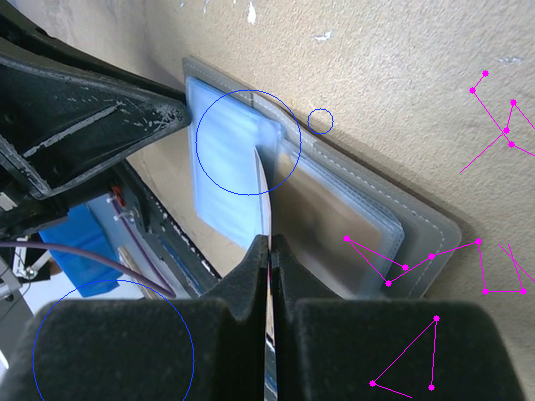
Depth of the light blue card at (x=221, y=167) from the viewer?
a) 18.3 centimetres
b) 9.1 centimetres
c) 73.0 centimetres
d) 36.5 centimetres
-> a) 18.3 centimetres
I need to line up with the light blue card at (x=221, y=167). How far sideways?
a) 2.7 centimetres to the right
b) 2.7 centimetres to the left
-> b) 2.7 centimetres to the left
